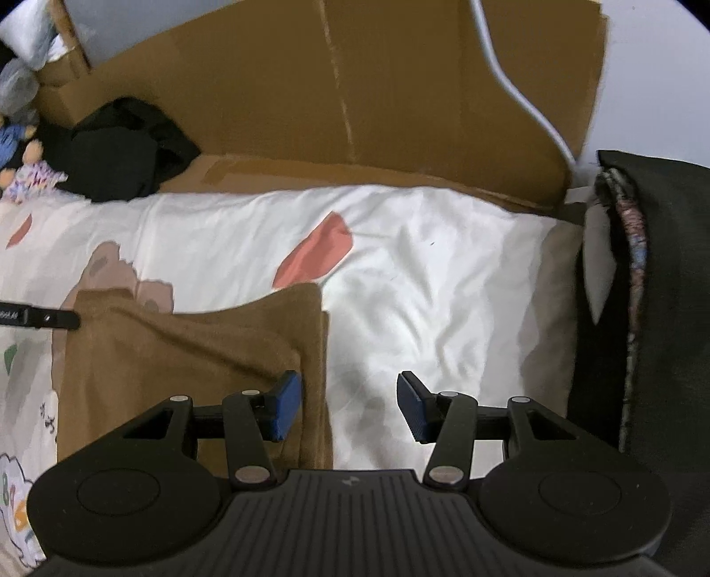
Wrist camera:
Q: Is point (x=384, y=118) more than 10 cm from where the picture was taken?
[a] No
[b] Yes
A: b
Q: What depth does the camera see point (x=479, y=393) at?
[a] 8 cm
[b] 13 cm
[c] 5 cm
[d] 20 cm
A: d
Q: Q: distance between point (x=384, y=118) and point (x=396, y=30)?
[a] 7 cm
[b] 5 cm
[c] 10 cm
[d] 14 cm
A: c
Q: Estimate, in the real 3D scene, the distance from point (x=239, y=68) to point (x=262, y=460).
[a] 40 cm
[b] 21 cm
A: a
